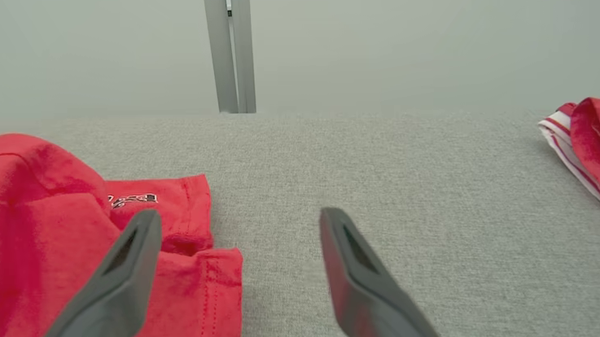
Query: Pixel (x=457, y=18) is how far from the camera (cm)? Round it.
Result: 69
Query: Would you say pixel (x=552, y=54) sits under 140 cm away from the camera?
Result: yes
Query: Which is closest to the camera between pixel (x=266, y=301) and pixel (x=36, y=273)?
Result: pixel (x=36, y=273)
